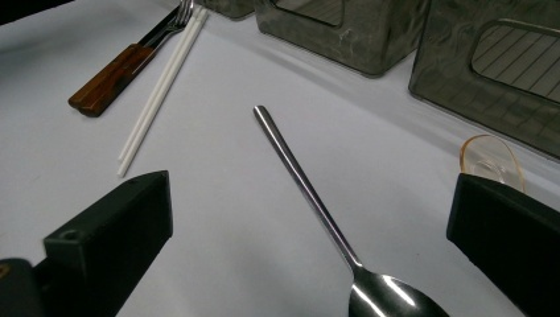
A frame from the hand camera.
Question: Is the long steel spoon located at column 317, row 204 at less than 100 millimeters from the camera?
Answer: no

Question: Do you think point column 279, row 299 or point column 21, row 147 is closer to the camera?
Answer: point column 279, row 299

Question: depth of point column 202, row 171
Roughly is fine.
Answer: 184 millimeters

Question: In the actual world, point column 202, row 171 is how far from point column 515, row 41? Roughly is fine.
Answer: 257 millimeters

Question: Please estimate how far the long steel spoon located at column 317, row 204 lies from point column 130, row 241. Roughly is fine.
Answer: 103 millimeters

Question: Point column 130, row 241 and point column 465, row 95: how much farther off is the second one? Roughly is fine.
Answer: 101 millimeters

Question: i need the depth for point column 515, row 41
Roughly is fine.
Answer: 223 millimeters

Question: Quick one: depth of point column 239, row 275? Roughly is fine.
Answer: 137 millimeters

